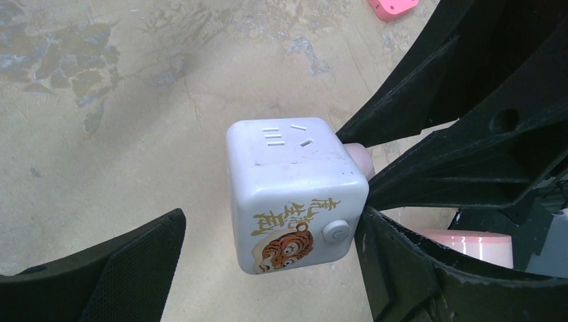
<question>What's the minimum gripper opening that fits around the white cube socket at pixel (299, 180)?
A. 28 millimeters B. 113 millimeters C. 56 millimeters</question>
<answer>C.</answer>
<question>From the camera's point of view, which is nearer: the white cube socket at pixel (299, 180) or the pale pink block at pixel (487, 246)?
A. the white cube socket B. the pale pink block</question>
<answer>A.</answer>
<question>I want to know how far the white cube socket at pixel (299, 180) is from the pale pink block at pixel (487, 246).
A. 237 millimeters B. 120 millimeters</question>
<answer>A.</answer>
